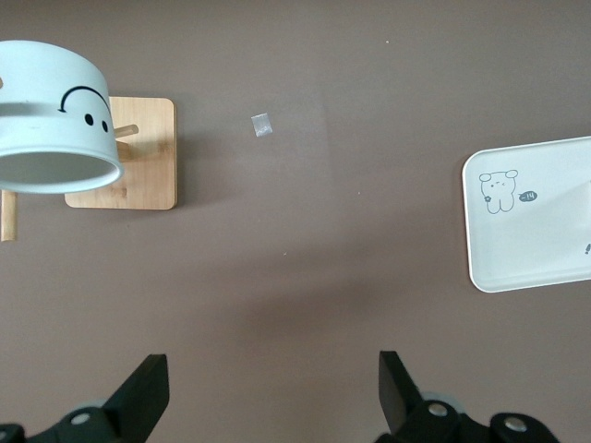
Can you tell me the distance from the gripper's fingers to the small pale scrap at [261, 124] (centimeters)? Number only. 41.8
